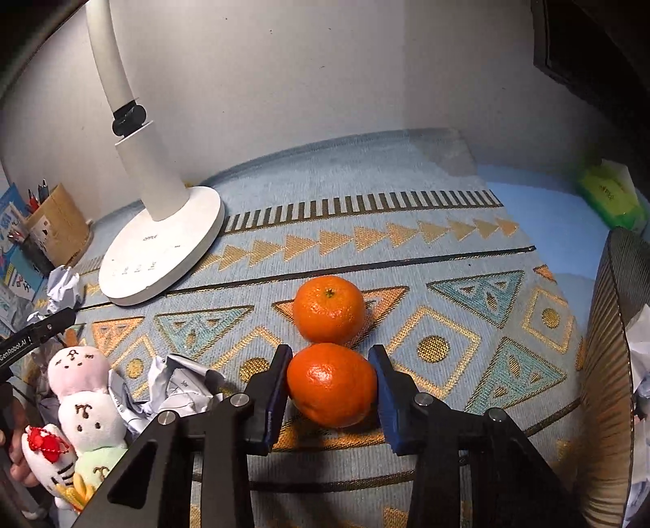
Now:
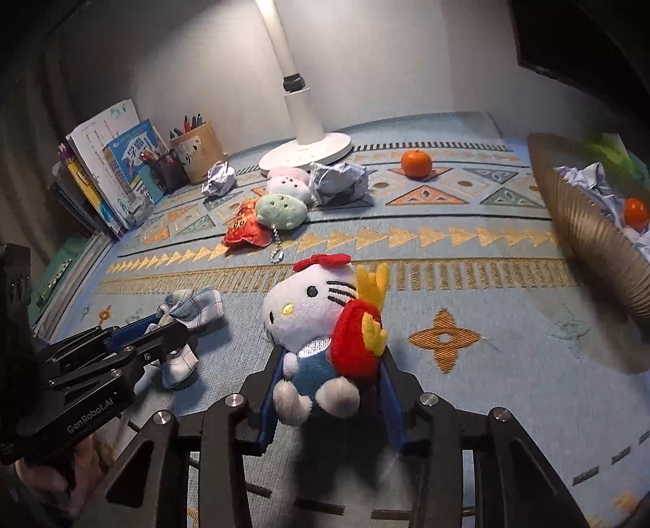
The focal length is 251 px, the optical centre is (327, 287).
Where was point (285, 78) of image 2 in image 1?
[115, 113]
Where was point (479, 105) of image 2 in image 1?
[446, 118]
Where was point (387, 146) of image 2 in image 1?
[282, 216]
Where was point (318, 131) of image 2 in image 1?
[175, 192]
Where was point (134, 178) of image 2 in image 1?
[6, 269]
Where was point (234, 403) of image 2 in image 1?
on the gripper
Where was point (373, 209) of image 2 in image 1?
hidden
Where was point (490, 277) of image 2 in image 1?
out of view
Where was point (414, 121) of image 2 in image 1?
[336, 150]
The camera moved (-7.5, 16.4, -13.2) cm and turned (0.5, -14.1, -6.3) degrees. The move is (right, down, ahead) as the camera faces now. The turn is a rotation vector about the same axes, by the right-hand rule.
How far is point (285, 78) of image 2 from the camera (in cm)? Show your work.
Same point in image 1: (115, 113)
Lens distortion: too large to triangulate
Depth ≈ 29.9 cm
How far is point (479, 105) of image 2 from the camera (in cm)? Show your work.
Same point in image 1: (446, 118)
Lens distortion: too large to triangulate
Depth ≈ 31.0 cm
